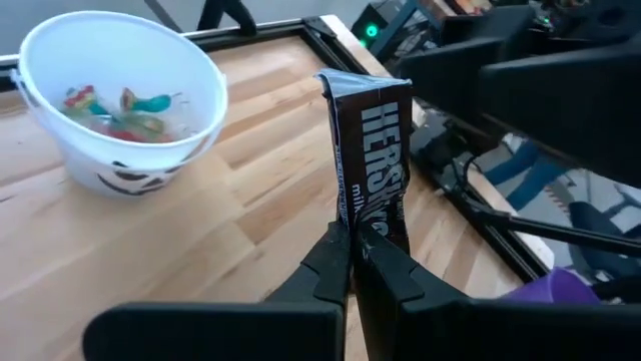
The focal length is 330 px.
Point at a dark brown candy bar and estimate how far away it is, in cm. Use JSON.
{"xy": [368, 99], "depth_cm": 8.7}
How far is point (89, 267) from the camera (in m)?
0.279
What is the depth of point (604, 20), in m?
0.134
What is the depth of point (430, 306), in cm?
5.7
